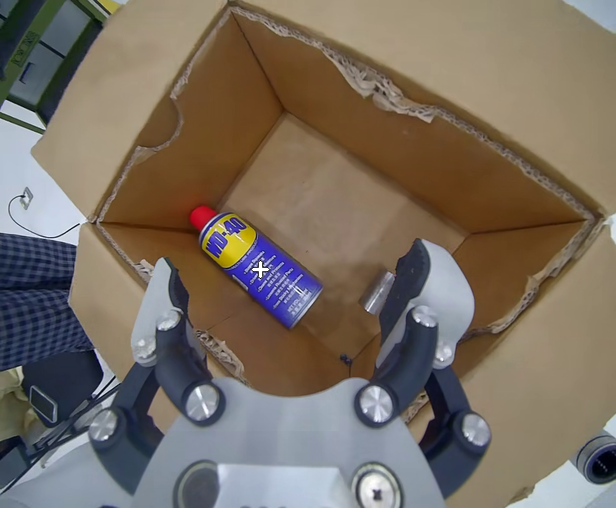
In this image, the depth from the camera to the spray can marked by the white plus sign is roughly 257 millimeters.
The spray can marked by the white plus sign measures 62 millimeters across.
